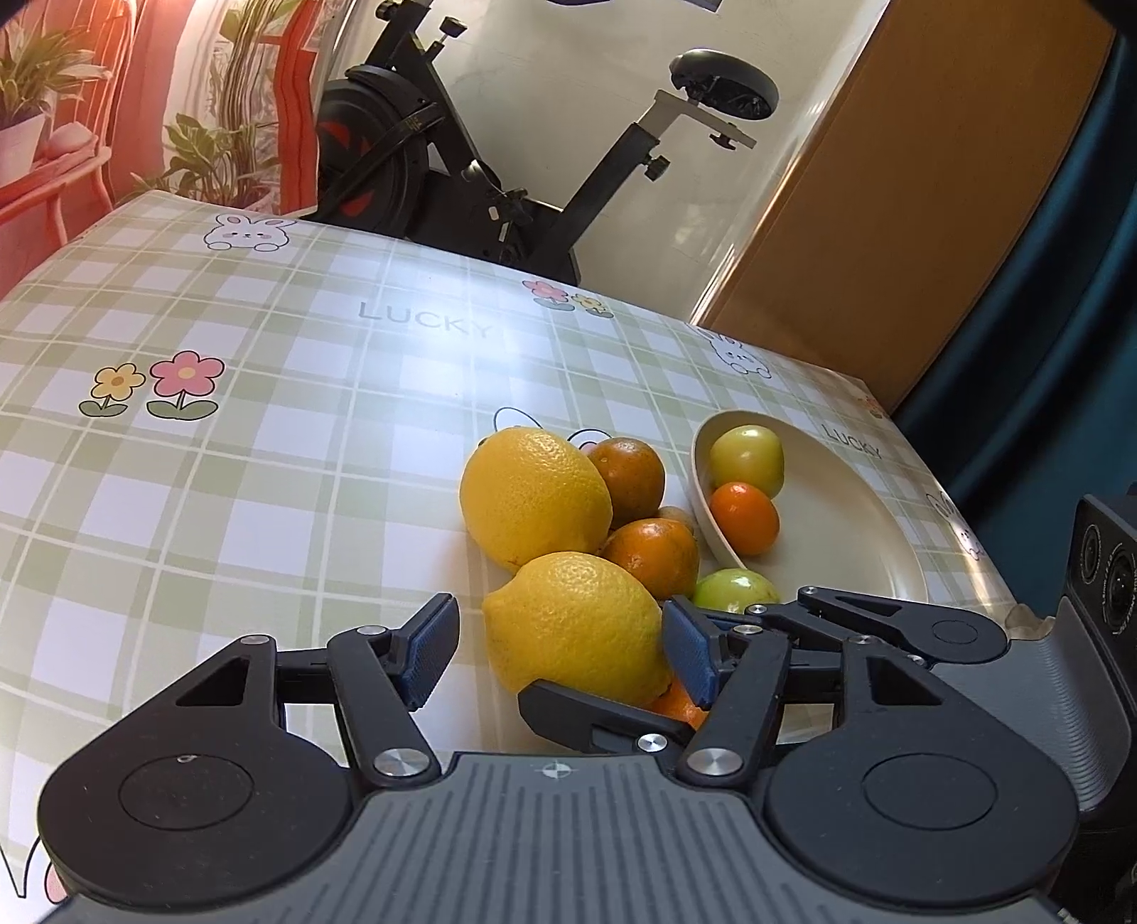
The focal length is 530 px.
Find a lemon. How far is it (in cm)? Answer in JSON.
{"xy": [531, 495], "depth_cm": 19.0}
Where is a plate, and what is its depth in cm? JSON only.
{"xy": [838, 537], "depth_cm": 32.7}
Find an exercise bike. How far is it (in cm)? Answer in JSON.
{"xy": [381, 120], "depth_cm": 87.3}
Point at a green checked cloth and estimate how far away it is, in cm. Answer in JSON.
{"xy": [242, 412], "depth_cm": 21.7}
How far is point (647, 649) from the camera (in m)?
0.15
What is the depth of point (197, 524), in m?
0.17
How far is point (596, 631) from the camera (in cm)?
14.6
